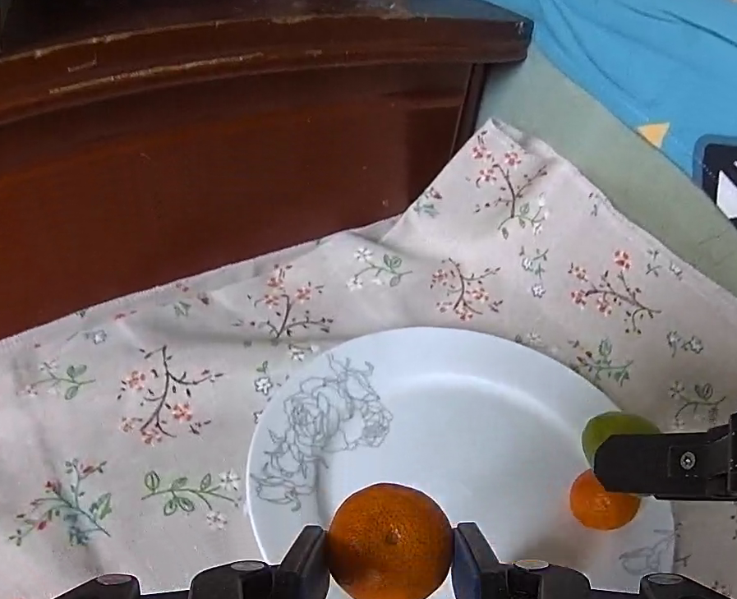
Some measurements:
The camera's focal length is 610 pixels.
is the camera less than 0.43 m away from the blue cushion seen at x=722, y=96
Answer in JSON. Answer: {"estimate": true}
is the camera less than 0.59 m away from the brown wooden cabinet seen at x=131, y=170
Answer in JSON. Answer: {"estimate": true}
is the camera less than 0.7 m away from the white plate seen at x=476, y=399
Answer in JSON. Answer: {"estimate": true}
